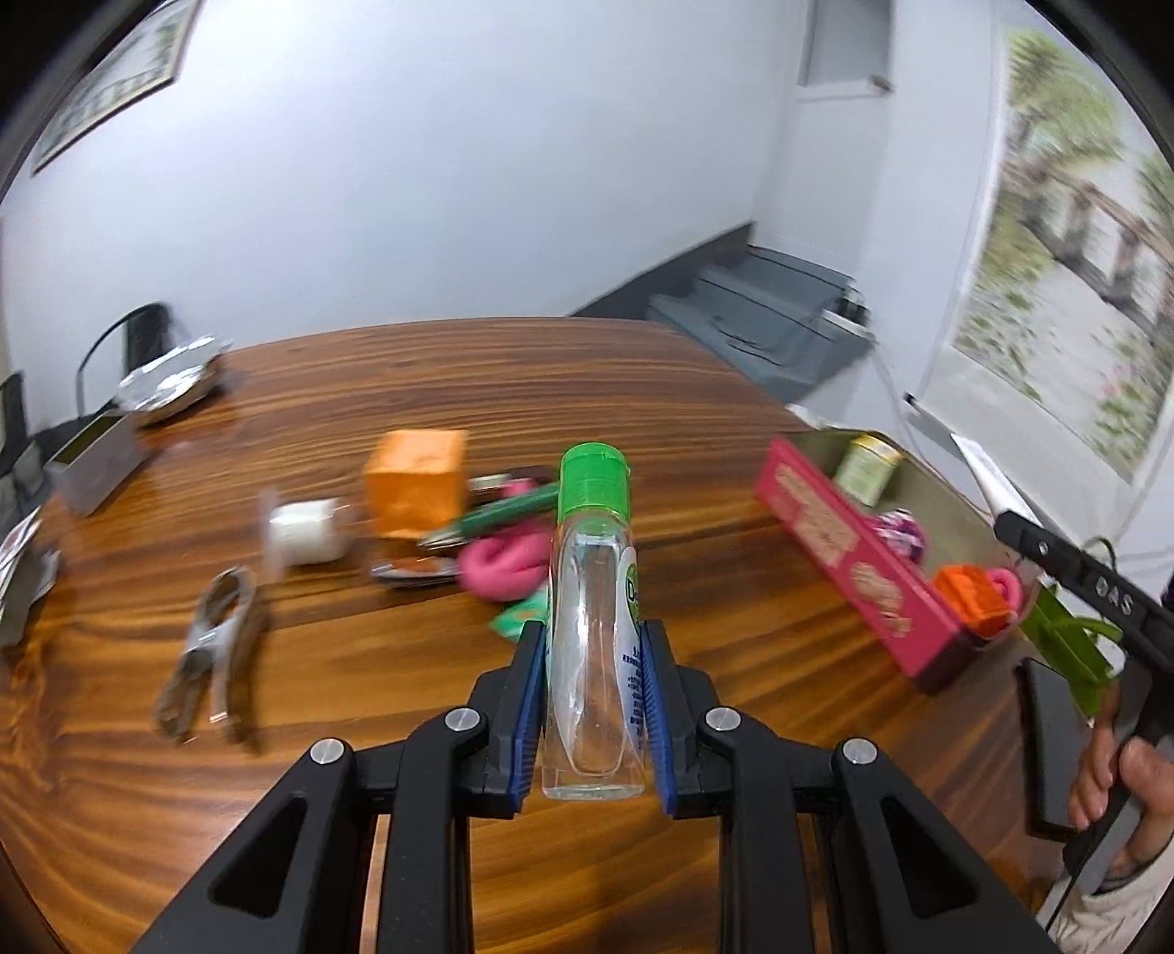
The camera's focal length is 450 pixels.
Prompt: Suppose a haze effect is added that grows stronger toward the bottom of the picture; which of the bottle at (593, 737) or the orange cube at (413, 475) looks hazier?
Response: The bottle.

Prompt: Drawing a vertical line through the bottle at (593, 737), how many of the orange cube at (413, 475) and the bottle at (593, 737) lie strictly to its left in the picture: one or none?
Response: One.

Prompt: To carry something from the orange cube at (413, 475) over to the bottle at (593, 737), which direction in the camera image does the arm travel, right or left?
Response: Right.

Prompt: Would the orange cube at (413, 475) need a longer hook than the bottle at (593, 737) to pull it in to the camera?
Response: Yes.

